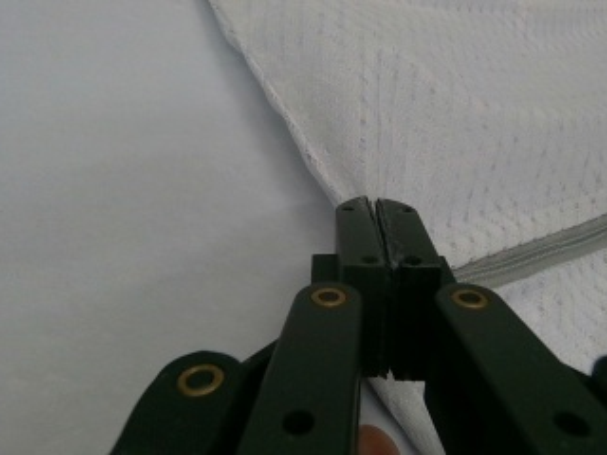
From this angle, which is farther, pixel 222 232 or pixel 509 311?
pixel 222 232

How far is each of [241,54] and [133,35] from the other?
0.037m

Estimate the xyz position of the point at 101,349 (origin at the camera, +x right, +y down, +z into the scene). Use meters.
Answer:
(-0.047, 0.029, 0.098)

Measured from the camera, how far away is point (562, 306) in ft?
0.440

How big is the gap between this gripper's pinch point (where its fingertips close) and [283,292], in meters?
0.026

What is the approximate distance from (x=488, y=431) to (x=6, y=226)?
0.117m

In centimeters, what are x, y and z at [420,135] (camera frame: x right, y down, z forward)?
(4.6, -3.6, 15.9)

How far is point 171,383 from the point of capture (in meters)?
0.057

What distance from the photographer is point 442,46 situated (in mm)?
186

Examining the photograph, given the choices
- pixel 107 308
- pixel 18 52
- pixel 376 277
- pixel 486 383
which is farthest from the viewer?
pixel 18 52

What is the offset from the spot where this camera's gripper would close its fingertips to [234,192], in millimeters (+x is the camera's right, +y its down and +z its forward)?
(-39, -17, 15)

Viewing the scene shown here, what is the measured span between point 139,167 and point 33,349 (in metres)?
0.054

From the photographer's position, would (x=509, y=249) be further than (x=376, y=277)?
Yes

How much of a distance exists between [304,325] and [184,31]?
0.132 m

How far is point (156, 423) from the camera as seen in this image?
51mm

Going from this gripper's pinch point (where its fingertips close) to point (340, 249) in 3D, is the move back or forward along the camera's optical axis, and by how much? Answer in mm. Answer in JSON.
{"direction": "back", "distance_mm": 27}

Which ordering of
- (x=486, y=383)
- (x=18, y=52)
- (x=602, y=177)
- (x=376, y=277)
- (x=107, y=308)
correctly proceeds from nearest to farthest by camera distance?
(x=486, y=383) → (x=376, y=277) → (x=107, y=308) → (x=18, y=52) → (x=602, y=177)

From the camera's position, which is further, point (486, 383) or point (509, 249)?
point (509, 249)

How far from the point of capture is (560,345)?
0.408ft

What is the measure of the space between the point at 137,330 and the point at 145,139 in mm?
58

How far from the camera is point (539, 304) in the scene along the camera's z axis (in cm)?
13.2

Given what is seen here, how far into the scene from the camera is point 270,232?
122 millimetres

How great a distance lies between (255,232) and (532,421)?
8.9cm

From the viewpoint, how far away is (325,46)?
0.165m

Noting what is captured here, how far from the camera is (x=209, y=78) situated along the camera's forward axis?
14.5cm

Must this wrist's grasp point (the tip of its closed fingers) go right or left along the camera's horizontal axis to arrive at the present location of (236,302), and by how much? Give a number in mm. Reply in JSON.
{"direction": "left", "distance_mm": 36}

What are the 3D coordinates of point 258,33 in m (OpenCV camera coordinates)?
(-0.017, -0.076, 0.162)
